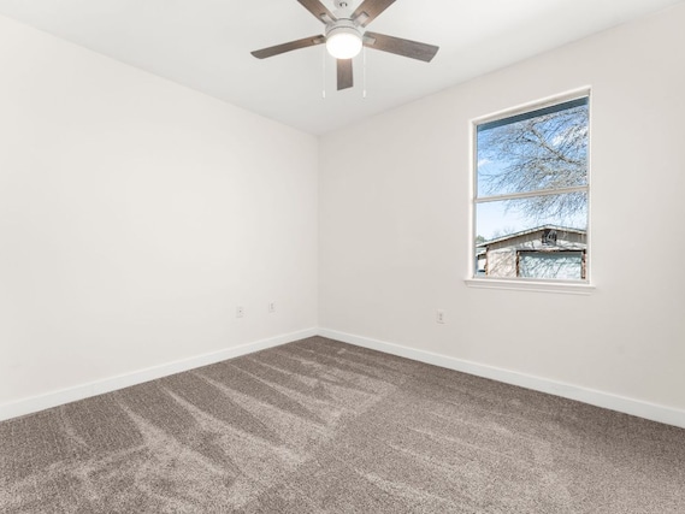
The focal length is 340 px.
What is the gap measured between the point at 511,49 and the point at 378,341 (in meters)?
2.90

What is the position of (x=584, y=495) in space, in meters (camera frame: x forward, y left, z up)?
(1.51, -1.09, -1.08)

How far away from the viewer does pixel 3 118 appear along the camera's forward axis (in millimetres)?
2205

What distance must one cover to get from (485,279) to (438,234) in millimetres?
609

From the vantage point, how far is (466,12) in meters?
2.17

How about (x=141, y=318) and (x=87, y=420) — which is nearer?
(x=87, y=420)

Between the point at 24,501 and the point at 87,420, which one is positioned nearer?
the point at 24,501

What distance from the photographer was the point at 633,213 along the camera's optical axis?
2.24 meters

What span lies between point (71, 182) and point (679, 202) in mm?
4097

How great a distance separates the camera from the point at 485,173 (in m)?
3.04

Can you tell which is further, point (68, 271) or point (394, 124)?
point (394, 124)

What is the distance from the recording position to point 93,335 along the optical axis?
2592 mm

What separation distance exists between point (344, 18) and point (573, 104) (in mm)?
1896

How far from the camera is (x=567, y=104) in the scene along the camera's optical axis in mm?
2599

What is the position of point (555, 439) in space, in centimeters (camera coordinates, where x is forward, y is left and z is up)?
(195, -124, -106)

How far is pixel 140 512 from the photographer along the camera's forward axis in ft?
4.65

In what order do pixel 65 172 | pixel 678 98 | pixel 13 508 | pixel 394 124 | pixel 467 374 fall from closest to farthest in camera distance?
pixel 13 508, pixel 678 98, pixel 65 172, pixel 467 374, pixel 394 124

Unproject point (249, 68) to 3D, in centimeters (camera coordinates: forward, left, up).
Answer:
(282, 77, 157)

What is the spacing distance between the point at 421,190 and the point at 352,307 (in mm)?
1568

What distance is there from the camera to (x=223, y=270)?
3.43 m

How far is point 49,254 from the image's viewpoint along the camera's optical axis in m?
2.39

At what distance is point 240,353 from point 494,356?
8.05 ft

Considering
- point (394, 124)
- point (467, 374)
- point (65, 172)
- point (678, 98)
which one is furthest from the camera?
point (394, 124)
